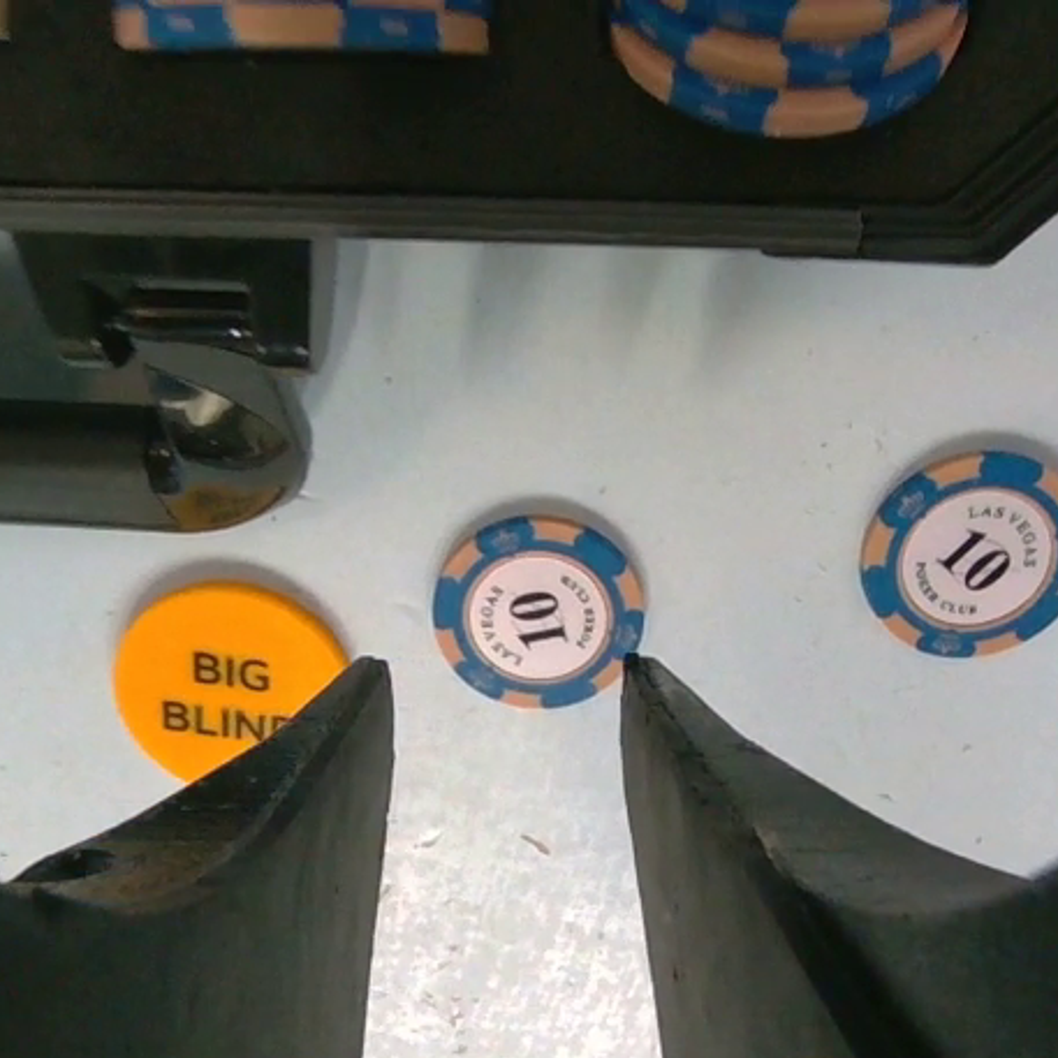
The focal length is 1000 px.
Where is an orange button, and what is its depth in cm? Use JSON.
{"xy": [230, 654], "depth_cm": 19.6}
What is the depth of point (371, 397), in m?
0.175
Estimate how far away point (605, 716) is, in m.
0.199
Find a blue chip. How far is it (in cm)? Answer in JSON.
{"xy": [538, 596], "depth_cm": 18.6}
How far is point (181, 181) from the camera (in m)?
0.111
